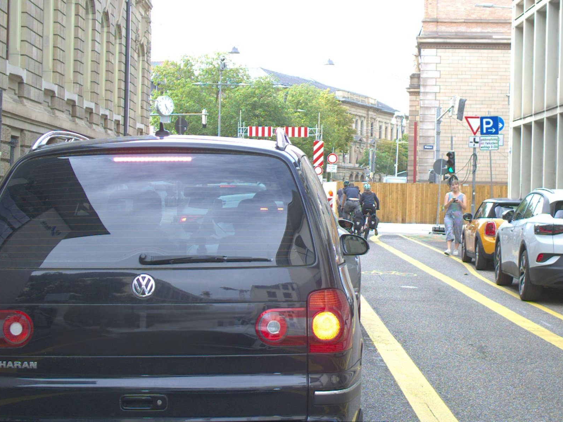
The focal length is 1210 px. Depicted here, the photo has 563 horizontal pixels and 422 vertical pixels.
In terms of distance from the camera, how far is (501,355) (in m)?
11.4

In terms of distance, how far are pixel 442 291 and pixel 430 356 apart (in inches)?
289

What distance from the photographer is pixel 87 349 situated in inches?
186

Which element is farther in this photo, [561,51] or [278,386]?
[561,51]

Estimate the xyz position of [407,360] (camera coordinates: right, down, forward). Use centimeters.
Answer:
(112, 132, 1076)

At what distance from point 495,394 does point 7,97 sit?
1835 cm

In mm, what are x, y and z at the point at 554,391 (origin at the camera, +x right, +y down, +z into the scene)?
(2109, 1386, 9315)

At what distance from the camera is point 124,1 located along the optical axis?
143 ft

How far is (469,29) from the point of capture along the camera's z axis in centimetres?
6422

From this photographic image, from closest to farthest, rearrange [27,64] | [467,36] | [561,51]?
1. [27,64]
2. [561,51]
3. [467,36]

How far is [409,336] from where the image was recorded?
12490 millimetres

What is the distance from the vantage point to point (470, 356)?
11170 mm

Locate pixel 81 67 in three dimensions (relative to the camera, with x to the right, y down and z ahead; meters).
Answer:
(-6.03, -4.31, 36.42)

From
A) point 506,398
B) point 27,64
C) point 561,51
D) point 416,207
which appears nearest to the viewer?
point 506,398

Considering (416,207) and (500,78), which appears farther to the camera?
(500,78)

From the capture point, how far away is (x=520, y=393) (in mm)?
9267

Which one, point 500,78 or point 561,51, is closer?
point 561,51

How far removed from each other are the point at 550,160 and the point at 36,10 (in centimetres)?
1920

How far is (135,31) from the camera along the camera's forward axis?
46.7 meters

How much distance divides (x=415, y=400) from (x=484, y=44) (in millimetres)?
57080

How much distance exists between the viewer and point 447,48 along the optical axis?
211 ft

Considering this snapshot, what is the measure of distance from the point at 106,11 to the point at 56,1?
22.2 ft

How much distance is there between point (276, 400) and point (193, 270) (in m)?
2.94
